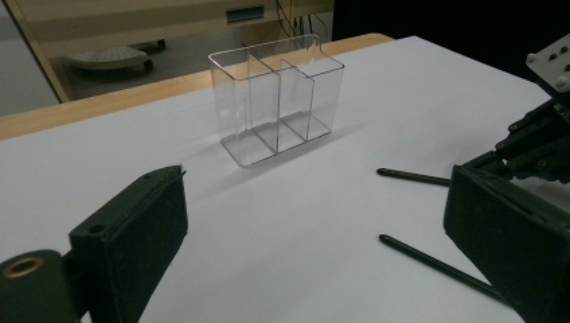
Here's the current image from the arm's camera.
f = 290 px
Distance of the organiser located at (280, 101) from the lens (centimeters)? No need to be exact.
28 cm.
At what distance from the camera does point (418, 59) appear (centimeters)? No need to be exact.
55 cm.
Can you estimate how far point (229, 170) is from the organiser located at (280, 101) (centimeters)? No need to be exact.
9 cm.
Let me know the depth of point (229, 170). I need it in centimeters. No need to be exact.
30 cm.
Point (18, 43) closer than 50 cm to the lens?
No.
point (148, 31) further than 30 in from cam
Yes.
